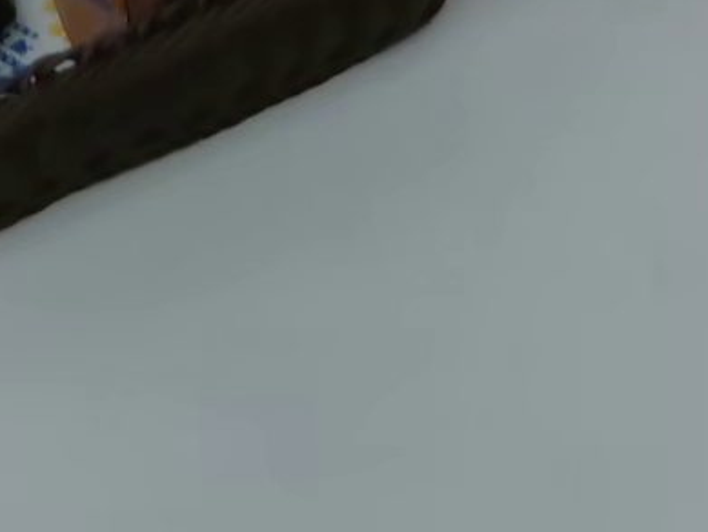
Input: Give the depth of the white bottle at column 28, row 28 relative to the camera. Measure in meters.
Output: Around 0.414m
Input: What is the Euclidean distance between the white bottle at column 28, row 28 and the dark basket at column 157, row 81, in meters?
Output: Around 0.075m
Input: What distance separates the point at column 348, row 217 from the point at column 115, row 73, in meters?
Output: Around 0.123m
